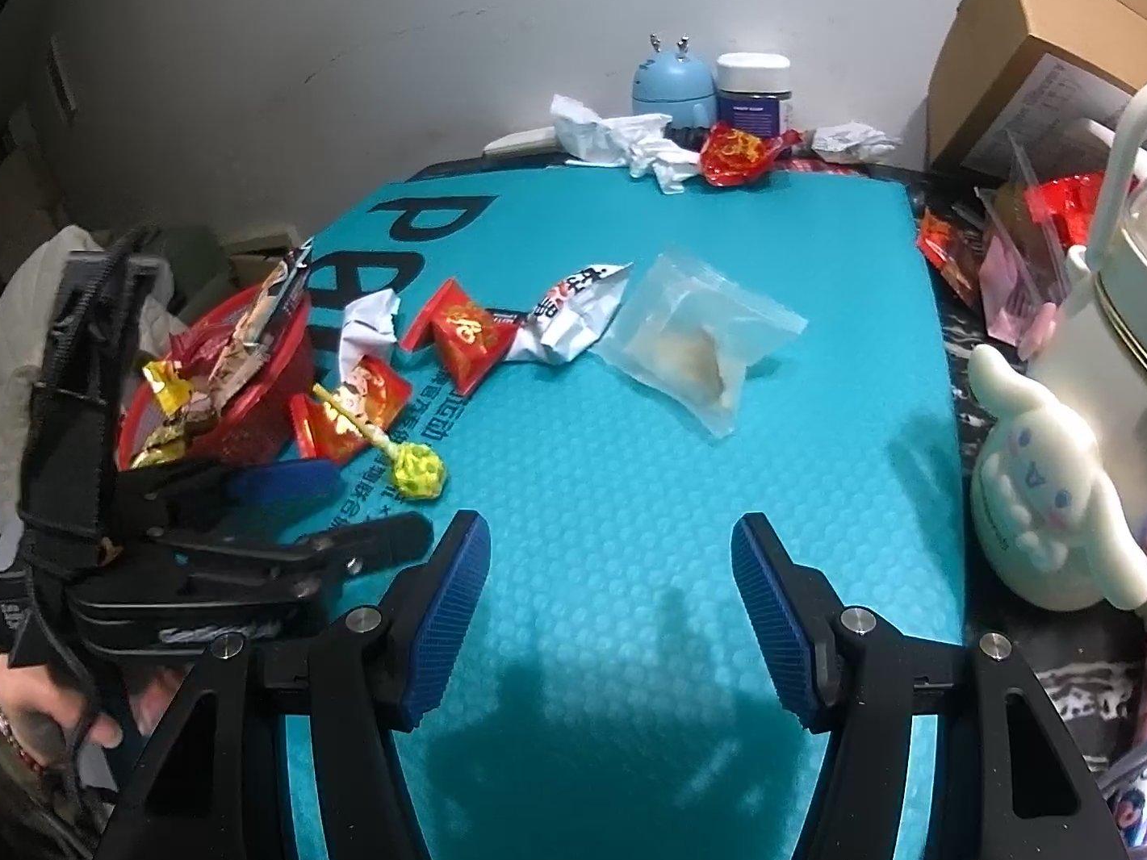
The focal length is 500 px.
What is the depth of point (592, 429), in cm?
23.3
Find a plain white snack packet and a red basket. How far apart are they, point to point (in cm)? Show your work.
Plain white snack packet: at (691, 332), depth ~ 22.2 cm
Red basket: at (251, 435), depth ~ 22.2 cm
Difference across the image ~ 24.1 cm
Depth difference = 22.2 - 22.2 = 0.0 cm
Distance = sqrt(difference across the image**2 + depth difference**2) = sqrt(24.1**2 + 0.0**2) = 24.1 cm
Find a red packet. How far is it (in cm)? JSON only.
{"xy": [470, 340], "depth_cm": 25.6}
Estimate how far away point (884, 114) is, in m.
0.39
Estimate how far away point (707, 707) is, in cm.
13.9
